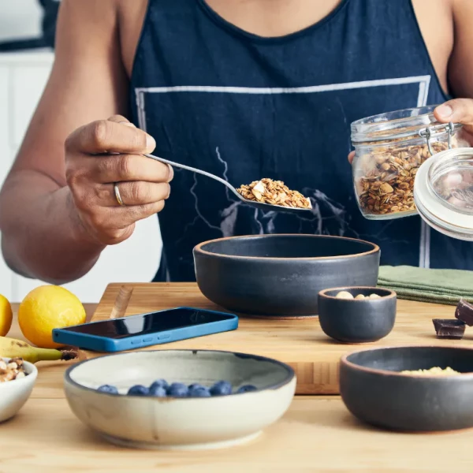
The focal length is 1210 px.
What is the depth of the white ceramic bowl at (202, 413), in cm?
95.9
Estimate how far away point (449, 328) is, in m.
1.21
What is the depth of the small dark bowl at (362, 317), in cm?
116.9
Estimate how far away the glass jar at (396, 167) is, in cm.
144.8
